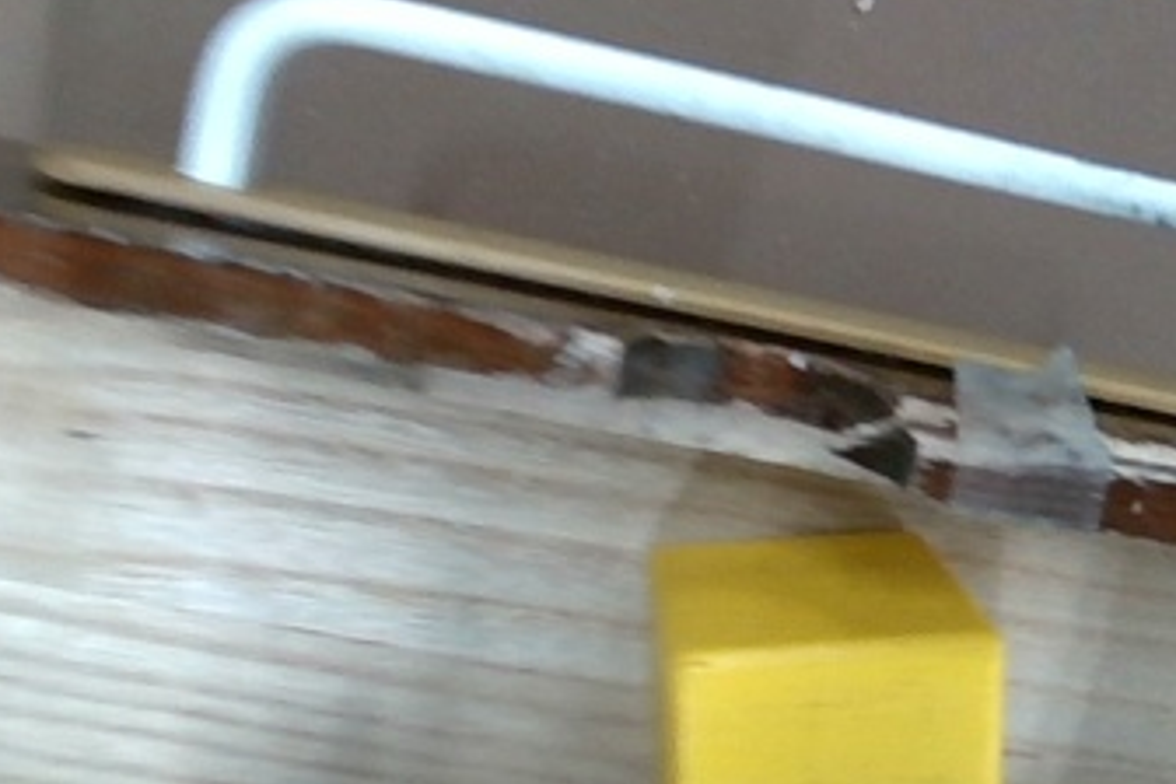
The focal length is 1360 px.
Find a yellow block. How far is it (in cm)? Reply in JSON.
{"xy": [831, 663], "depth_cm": 18.3}
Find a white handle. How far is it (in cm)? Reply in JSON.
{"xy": [271, 26], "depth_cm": 18.4}
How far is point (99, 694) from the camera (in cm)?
23.2
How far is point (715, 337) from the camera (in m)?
0.181
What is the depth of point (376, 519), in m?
0.231
